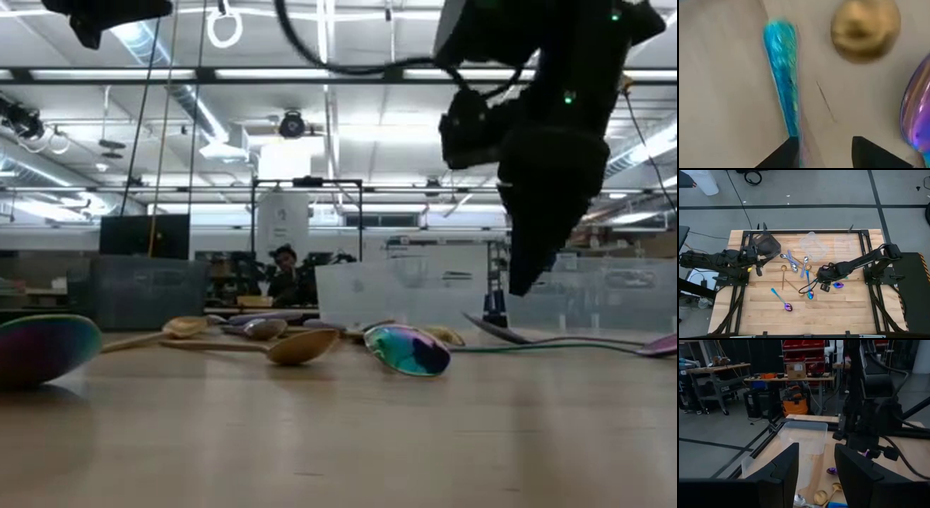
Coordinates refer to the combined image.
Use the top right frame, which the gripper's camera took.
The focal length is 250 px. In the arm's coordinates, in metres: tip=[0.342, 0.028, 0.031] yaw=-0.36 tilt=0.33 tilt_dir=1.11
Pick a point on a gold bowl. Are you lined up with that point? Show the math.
Gold bowl: at (865, 32)
Where the gripper would land: (822, 131)
Gap right in the image: about 0.023 m
Gap up in the image: about 0.057 m
Image right, in the arm's axes = (cos(yaw), sin(yaw)) = (cos(-0.36), sin(-0.36)) = (0.936, -0.352)
Image up, in the arm's axes = (-sin(yaw), cos(yaw)) = (0.352, 0.936)
Move = gap right * image right + gap up * image up = 0.023 * (0.936, -0.352) + 0.057 * (0.352, 0.936) = (0.042, 0.045) m
Goal = tip + move = (0.342, 0.028) + (0.042, 0.045) = (0.384, 0.073) m
Length of the move = sqrt(0.042^2 + 0.045^2) = 0.062 m
Lined up (within 0.02 m)? 0.062 >= 0.02, so no
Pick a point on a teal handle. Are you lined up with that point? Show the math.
Teal handle: at (785, 78)
Where the gripper would land: (822, 131)
Gap right in the image: about -0.022 m
Gap up in the image: about 0.030 m
Image right, in the arm's axes = (cos(yaw), sin(yaw)) = (cos(-0.36), sin(-0.36)) = (0.936, -0.352)
Image up, in the arm's axes = (-sin(yaw), cos(yaw)) = (0.352, 0.936)
Move = gap right * image right + gap up * image up = -0.022 * (0.936, -0.352) + 0.030 * (0.352, 0.936) = (-0.010, 0.036) m
Goal = tip + move = (0.342, 0.028) + (-0.010, 0.036) = (0.332, 0.064) m
Length of the move = sqrt((-0.010)^2 + 0.036^2) = 0.037 m
Lined up (within 0.02 m)? 0.037 >= 0.02, so no
